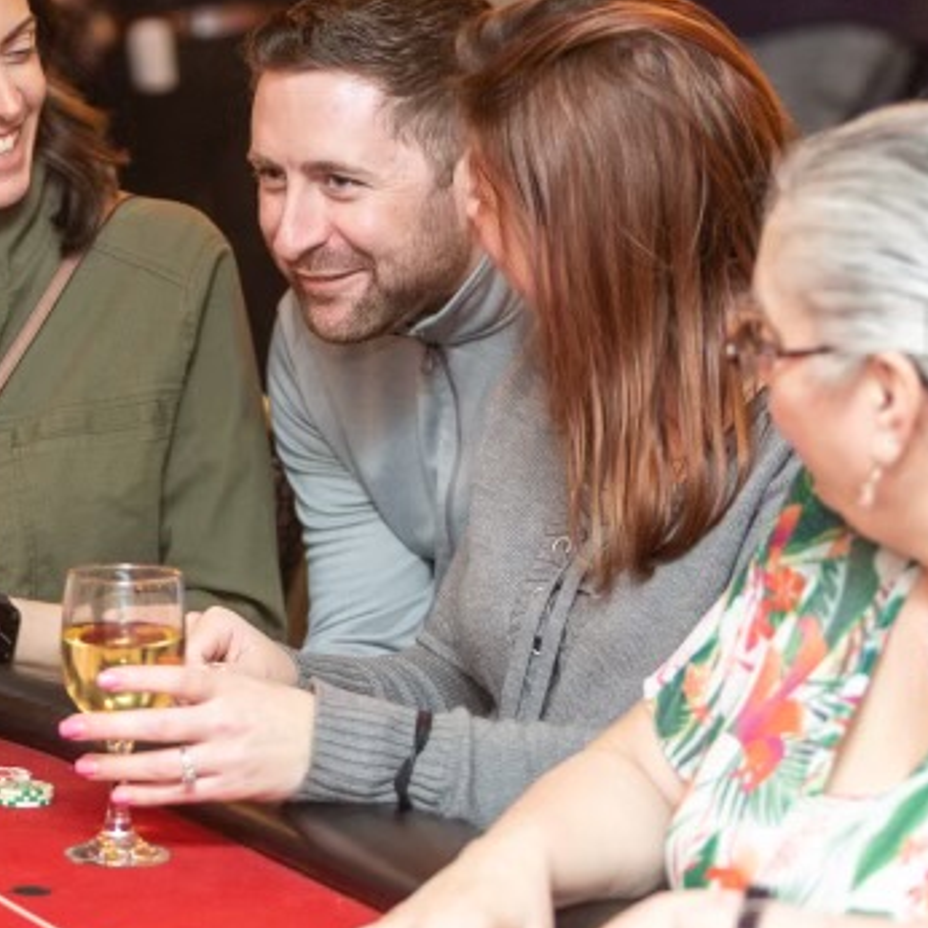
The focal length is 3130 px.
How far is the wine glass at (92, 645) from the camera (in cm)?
235.0
